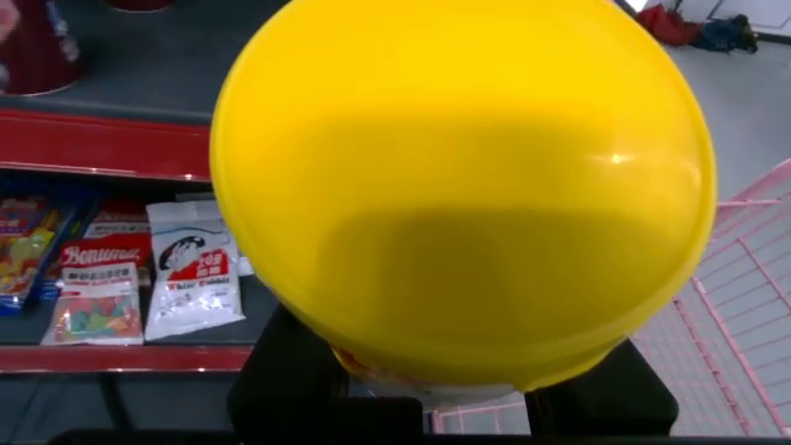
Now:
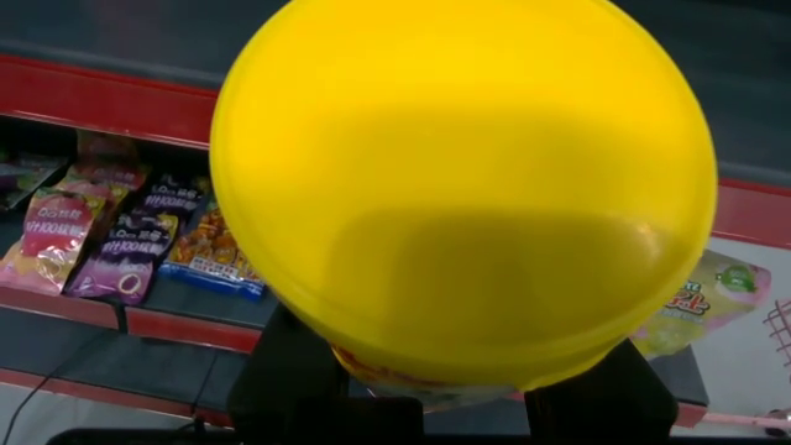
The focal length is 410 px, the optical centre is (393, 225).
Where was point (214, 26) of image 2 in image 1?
out of view
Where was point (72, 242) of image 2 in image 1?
out of view
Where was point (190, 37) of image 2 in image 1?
out of view
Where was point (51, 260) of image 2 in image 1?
out of view
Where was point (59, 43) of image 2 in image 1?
out of view
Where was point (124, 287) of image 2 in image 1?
out of view
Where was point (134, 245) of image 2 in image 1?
out of view
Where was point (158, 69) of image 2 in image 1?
out of view
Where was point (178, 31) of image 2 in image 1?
out of view
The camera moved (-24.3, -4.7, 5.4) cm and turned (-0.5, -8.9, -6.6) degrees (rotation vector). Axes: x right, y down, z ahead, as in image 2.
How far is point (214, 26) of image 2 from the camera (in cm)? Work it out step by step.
Same point in image 1: out of view, so can't triangulate
Depth ≈ 31.2 cm
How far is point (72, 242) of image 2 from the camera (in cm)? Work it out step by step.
Same point in image 1: out of view, so can't triangulate
Depth ≈ 63.2 cm
